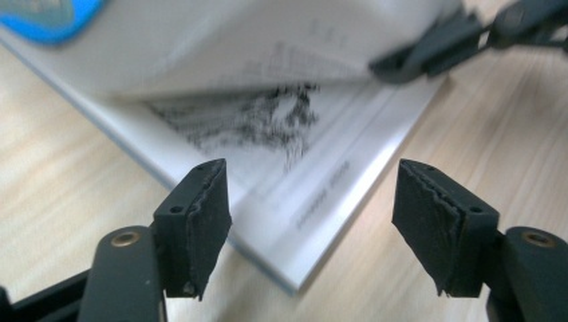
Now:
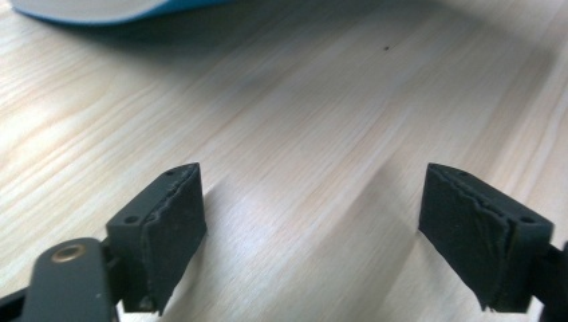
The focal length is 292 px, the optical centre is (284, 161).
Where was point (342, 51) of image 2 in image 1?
[311, 95]
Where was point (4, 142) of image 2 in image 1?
[16, 173]
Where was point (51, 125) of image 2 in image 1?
[57, 158]
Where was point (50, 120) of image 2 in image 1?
[55, 153]
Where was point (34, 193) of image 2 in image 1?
[41, 219]
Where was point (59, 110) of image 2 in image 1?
[64, 145]
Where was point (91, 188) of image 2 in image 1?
[90, 215]
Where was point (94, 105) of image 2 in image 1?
[94, 141]
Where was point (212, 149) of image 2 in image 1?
hidden
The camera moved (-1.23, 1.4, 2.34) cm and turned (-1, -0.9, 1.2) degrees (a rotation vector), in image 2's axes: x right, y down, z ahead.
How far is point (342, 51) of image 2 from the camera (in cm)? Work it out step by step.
Same point in image 1: (311, 95)
Lens distortion: small
Corrected for the turn = (311, 95) rotated by (1, 0.9, -1.2) degrees = (314, 89)
Parallax in y = 89 - 51 = 38 px
Pixels from centre = 89 - 161 = -72 px
Depth = (focal length * move down - pixels from centre * move ahead) / parallax = (292 * 1.4 - (-72) * 2.34) / 38 = (408.8 - (-168.48)) / 38 = 577.28 / 38 = 15.2 cm
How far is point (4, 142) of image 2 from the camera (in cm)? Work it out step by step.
Same point in image 1: (16, 173)
Lens distortion: small
Corrected for the turn = (16, 173) rotated by (1, 0.9, -1.2) degrees = (25, 173)
Parallax in y = 173 - 142 = 31 px
Pixels from centre = 173 - 161 = 12 px
Depth = (focal length * move down - pixels from centre * move ahead) / parallax = (292 * 1.4 - 12 * 2.34) / 31 = (408.8 - 28.08) / 31 = 380.72 / 31 = 12.3 cm
